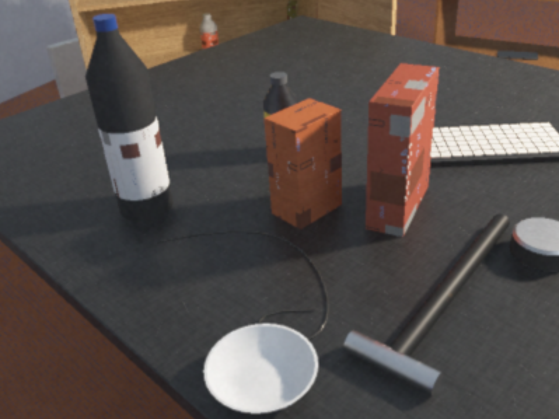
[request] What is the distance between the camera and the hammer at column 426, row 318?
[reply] 68.9 cm
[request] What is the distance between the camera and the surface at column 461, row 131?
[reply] 110.2 cm
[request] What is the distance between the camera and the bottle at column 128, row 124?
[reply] 85.1 cm
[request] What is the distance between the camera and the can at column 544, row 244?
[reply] 77.3 cm
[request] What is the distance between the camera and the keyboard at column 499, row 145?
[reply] 104.6 cm
